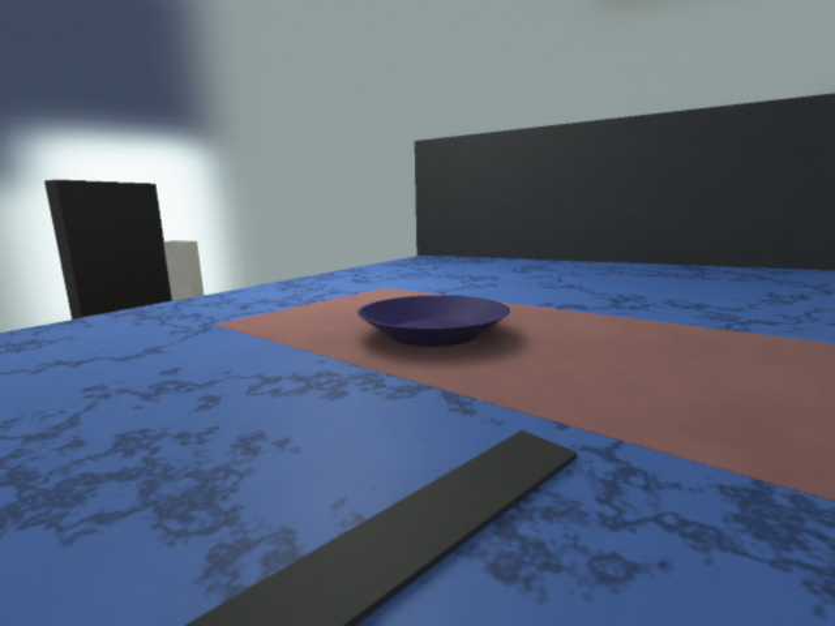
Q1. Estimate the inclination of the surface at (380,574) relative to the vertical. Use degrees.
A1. 90

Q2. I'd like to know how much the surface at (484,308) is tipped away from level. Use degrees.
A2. 38

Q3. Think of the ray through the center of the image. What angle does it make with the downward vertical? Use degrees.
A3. 77

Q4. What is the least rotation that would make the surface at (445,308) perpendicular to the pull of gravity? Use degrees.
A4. 36

